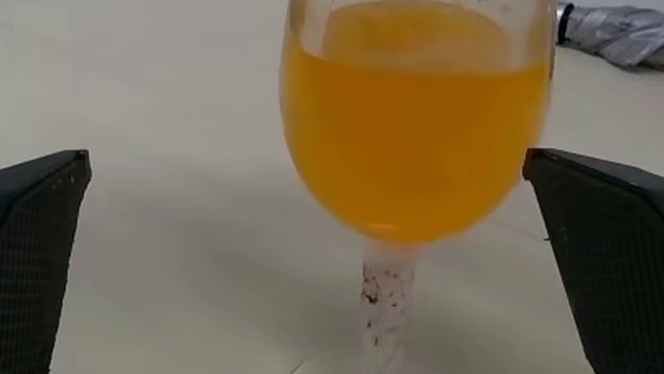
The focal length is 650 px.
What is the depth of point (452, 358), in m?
0.246
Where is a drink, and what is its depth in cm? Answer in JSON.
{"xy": [412, 117], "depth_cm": 15.5}
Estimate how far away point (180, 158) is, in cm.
38.6
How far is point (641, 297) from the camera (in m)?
0.074
